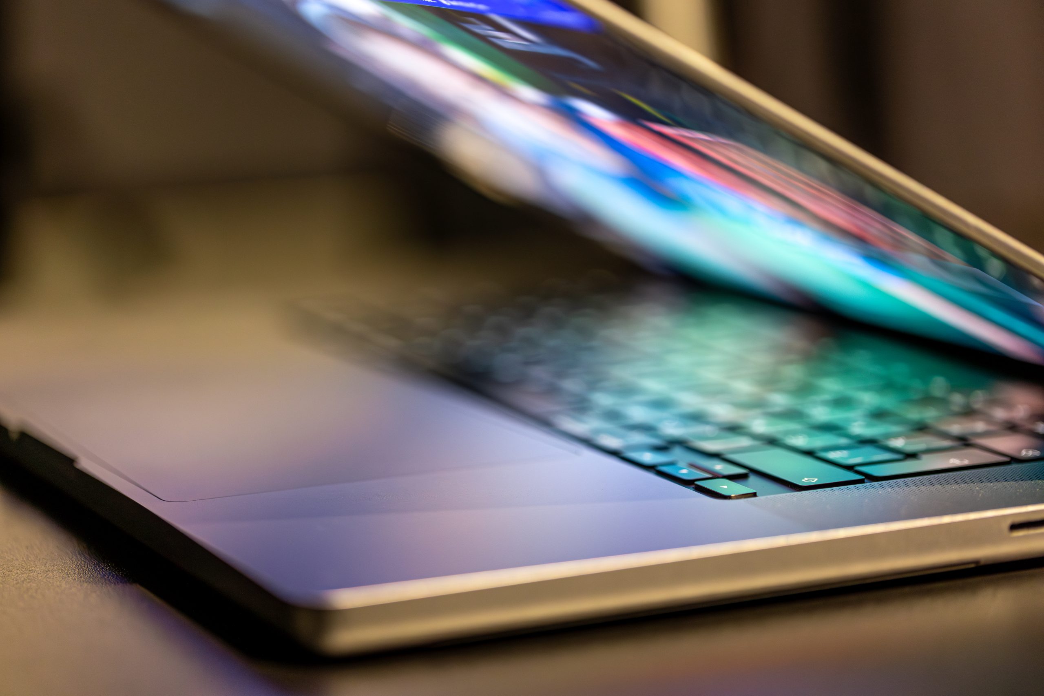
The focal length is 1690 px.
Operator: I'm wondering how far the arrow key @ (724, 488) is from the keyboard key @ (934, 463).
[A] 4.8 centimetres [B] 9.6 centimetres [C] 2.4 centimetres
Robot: [A] 4.8 centimetres
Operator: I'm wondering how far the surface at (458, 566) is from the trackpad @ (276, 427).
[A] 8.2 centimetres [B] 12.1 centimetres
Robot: [B] 12.1 centimetres
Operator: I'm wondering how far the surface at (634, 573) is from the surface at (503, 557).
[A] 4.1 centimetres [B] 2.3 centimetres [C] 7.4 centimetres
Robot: [B] 2.3 centimetres
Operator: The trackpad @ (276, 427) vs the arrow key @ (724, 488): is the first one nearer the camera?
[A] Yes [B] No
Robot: [B] No
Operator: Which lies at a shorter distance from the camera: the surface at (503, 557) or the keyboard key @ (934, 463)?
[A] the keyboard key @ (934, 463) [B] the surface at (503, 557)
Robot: [B] the surface at (503, 557)
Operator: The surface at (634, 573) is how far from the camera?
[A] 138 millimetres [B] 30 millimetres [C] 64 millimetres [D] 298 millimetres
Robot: [D] 298 millimetres
